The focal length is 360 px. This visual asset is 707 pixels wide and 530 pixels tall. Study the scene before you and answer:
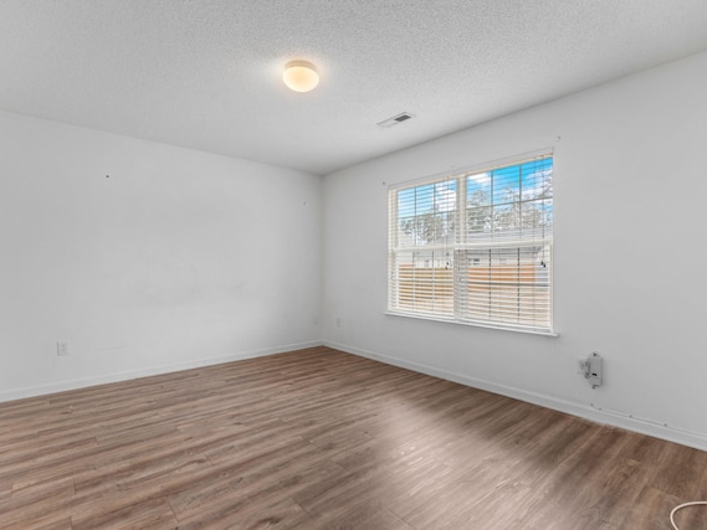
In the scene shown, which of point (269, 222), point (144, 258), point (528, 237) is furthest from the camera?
point (269, 222)

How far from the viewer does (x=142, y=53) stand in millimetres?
2433

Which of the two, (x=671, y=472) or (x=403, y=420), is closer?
(x=671, y=472)

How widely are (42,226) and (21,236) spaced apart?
0.62 ft

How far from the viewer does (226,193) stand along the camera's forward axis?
472cm

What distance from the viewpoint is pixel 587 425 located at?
285 cm

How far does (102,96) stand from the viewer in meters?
3.01

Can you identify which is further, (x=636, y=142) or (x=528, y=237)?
(x=528, y=237)

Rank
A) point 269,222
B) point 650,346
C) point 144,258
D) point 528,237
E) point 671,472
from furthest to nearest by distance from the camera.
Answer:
point 269,222 > point 144,258 > point 528,237 > point 650,346 > point 671,472

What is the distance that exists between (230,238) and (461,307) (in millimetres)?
3045

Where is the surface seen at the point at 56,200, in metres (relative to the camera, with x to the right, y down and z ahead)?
(-2.99, -0.65, 3.53)

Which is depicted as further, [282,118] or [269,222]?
[269,222]

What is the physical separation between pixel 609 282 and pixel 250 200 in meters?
4.15

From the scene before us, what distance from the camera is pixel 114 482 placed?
6.57 feet

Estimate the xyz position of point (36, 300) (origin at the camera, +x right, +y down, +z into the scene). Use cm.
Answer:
(-309, 35, 342)

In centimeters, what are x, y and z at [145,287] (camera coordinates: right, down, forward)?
(-240, 26, 408)

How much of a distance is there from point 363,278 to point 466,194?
1.84 m

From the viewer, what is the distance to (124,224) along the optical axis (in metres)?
3.94

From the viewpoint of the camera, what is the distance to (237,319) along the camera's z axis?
4.81 metres

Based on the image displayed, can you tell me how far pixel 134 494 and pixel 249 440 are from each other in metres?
0.78

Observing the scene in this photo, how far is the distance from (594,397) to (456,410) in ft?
3.53

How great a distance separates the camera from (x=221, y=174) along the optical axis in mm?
4680

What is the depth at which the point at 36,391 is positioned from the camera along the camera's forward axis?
3.37 metres
